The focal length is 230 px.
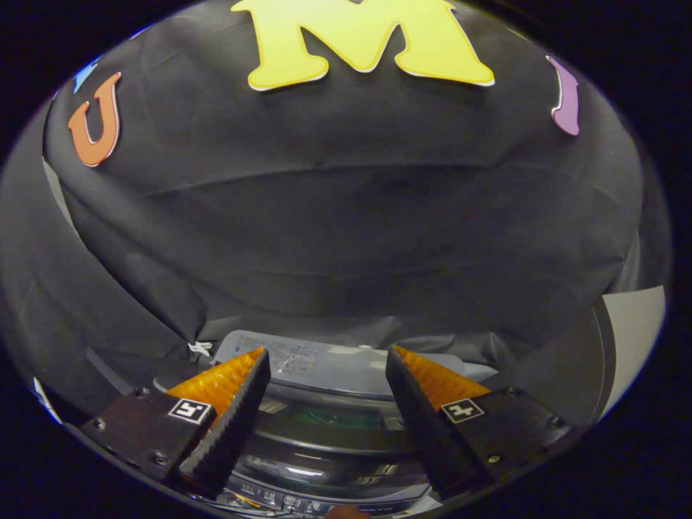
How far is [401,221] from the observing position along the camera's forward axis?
41.8 cm

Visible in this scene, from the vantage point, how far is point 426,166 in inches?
12.93

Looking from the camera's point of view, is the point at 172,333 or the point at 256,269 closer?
the point at 256,269

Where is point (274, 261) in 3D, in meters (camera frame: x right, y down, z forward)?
(-0.163, 0.004, 0.519)

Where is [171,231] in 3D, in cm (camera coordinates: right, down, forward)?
(-43.6, -8.5, 45.8)

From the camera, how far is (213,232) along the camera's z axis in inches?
18.11

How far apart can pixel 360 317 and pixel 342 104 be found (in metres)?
0.623

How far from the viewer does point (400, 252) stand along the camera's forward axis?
47.6 cm

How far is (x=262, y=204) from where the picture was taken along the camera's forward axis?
401 millimetres

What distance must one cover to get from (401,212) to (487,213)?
0.178 meters

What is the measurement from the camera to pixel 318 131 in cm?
29.3

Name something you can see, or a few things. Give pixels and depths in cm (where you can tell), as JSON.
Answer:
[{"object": "white cord knot", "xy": [200, 349]}, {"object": "pale grey top-loading washing machine", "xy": [325, 375]}, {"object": "black cloth booth wall", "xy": [332, 231], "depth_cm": 44.4}]

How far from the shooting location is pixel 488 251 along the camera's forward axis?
452 millimetres

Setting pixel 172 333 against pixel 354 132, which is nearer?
pixel 354 132

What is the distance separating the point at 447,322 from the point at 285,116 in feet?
2.401

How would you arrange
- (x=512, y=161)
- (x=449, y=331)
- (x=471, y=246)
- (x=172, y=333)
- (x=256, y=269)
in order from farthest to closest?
1. (x=172, y=333)
2. (x=449, y=331)
3. (x=256, y=269)
4. (x=471, y=246)
5. (x=512, y=161)

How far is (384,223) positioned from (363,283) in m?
0.200

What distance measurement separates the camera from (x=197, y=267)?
562mm
